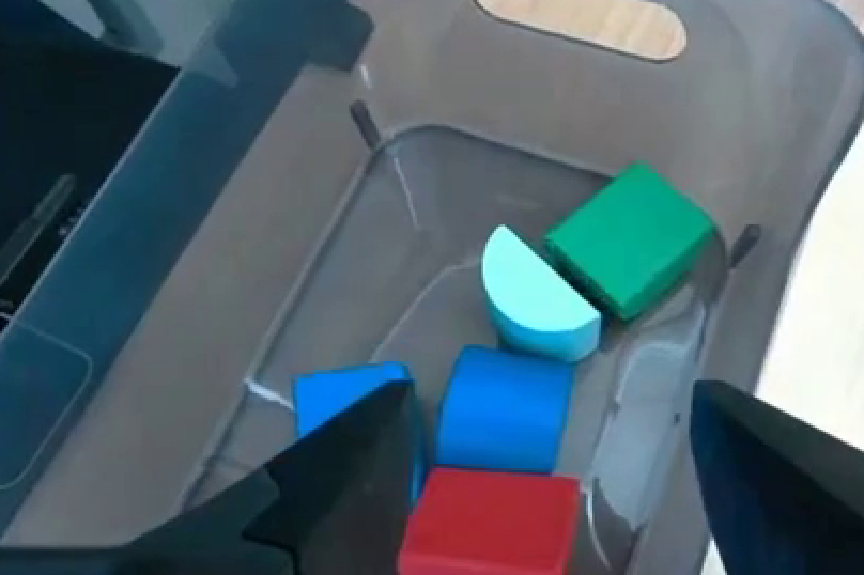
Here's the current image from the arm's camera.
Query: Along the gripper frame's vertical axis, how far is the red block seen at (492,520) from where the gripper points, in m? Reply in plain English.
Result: The TCP, moving up or down in the gripper's own frame to center on the red block seen at (492,520), needs to go 0.046 metres down.
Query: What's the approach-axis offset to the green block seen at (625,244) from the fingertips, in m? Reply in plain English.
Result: The fingertips would draw level with the green block seen at (625,244) after a forward move of 0.083 metres.
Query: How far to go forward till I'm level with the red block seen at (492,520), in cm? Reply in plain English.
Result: Measured along the approach axis, the fingertips are short of the red block seen at (492,520) by 3.0 centimetres.
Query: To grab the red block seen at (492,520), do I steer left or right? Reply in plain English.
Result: With the gripper as reference, the red block seen at (492,520) sits to the left.
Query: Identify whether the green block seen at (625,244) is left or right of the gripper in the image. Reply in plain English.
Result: Relative to my fingers, the green block seen at (625,244) is on my right.
